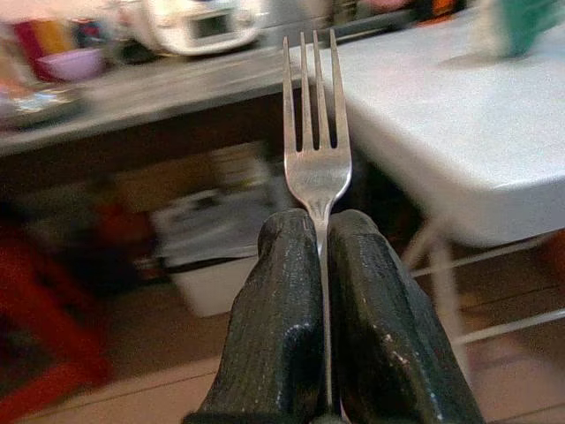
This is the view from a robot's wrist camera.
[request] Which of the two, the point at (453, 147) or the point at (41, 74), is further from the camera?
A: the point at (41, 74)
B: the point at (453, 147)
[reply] A
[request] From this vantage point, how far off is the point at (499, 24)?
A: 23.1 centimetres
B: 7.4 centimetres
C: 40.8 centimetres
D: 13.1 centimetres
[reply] C
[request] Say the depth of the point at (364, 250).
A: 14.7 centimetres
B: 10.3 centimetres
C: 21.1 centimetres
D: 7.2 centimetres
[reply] D
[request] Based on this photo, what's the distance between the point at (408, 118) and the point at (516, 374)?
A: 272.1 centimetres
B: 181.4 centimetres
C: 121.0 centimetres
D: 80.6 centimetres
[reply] D
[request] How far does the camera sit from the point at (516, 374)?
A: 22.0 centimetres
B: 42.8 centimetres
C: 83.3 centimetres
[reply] C
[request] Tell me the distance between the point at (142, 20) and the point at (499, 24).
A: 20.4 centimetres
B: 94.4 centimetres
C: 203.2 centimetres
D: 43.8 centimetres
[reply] B
